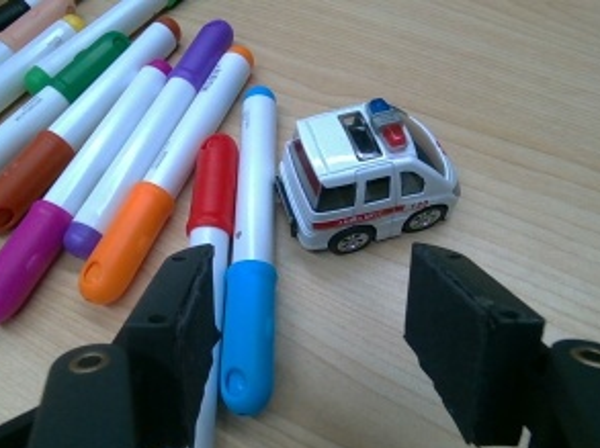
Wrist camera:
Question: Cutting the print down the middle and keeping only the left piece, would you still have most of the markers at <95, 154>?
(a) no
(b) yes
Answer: b

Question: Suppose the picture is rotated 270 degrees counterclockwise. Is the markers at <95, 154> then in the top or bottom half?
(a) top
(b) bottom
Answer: a

